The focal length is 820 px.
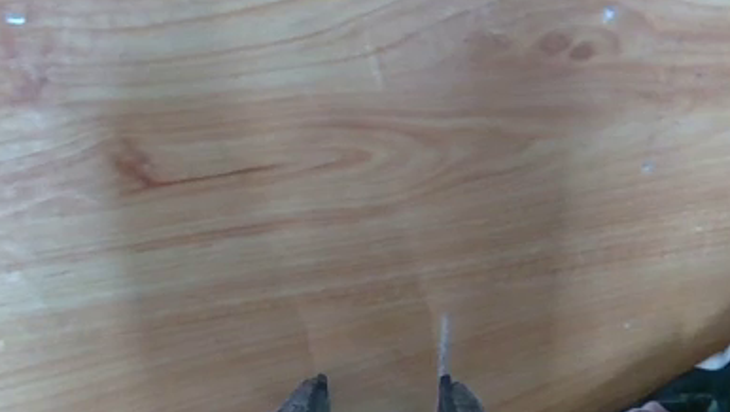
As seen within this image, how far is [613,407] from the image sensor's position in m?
0.16

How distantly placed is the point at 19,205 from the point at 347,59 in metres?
0.06

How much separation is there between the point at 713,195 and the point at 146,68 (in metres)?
0.10

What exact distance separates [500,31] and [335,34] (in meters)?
0.03

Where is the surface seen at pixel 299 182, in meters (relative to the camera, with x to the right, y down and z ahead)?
(-0.011, -0.004, 0.137)

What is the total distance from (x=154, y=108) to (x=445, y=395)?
0.06m

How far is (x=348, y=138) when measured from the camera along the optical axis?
0.14 m

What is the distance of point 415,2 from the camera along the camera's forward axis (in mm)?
132

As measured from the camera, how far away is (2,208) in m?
0.13

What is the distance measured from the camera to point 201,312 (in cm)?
14.0

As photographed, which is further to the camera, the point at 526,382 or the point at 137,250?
the point at 526,382

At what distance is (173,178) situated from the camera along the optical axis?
0.13 meters

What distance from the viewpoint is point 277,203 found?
13.7 cm

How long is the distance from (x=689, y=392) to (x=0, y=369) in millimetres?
125

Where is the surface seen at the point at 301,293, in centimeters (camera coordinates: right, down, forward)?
(-1.1, 1.6, 14.3)

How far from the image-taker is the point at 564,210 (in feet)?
0.48

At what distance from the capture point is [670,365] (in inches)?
6.37

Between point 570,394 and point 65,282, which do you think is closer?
point 65,282

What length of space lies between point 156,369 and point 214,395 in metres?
0.01

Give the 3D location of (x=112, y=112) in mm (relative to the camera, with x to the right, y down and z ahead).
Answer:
(-39, -14, 129)

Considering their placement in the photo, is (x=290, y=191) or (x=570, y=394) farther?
(x=570, y=394)
